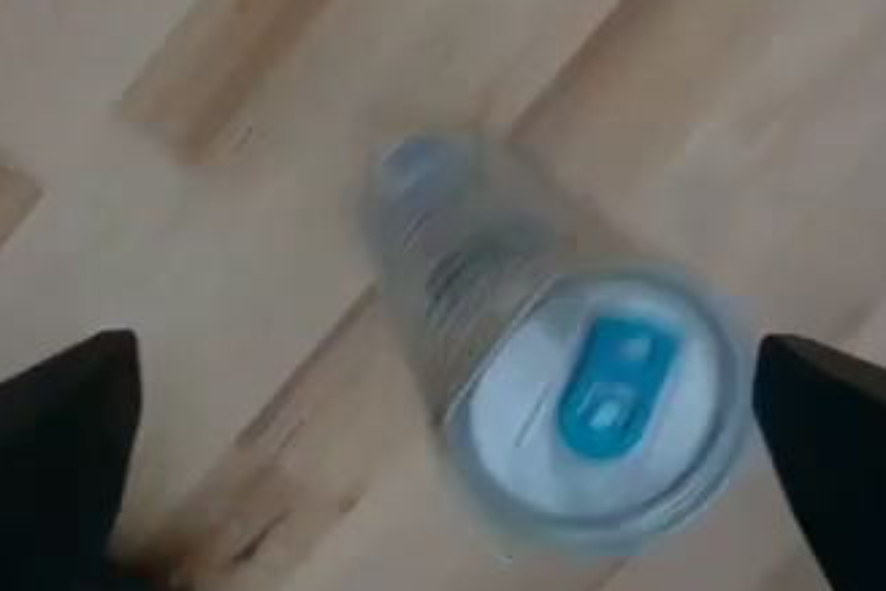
> lateral delta fingertips to the can
(in millimetres) Just the number. Count left as positive.
-19
> Tell me how much farther the gripper must advance to line up with the can. (in millimetres) Just the number.
25
